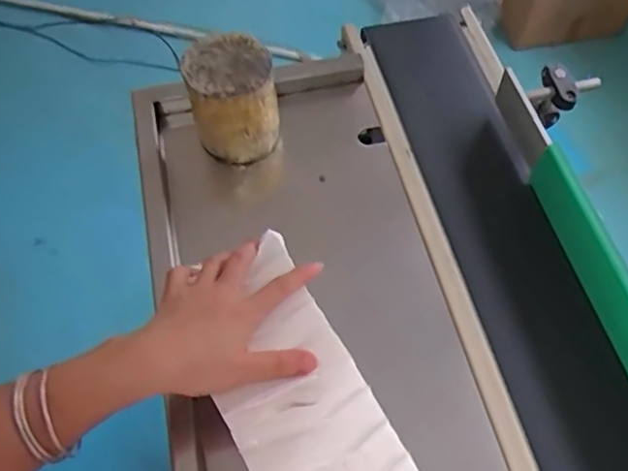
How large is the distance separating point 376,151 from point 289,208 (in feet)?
0.360

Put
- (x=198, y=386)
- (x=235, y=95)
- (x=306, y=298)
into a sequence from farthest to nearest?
(x=235, y=95)
(x=306, y=298)
(x=198, y=386)

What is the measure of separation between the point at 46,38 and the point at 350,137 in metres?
1.637

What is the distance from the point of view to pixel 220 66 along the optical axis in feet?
1.700

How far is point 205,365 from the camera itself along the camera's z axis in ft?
1.279

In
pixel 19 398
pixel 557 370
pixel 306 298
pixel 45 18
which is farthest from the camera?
pixel 45 18

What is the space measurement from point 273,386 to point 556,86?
0.423m

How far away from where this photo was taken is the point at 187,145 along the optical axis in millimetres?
607

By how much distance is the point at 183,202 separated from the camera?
624 mm

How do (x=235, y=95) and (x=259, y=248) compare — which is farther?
(x=235, y=95)

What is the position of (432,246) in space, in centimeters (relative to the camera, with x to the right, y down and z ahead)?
(11.2, 1.0, 54.4)

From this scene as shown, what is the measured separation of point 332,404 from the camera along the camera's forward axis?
40.6cm

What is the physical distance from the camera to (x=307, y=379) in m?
0.410

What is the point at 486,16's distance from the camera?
1.913 metres

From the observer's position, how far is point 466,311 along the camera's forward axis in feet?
1.696

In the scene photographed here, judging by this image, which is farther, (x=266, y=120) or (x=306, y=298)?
(x=266, y=120)

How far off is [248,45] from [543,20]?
5.390ft

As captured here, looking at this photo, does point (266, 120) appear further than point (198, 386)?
Yes

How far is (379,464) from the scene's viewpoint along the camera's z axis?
0.384 m

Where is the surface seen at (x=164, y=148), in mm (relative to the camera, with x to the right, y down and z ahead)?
(-151, -88, 601)

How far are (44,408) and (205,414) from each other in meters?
0.172

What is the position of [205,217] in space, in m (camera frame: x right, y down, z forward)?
(-0.114, -0.019, 0.623)

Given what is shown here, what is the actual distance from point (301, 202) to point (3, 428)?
349mm
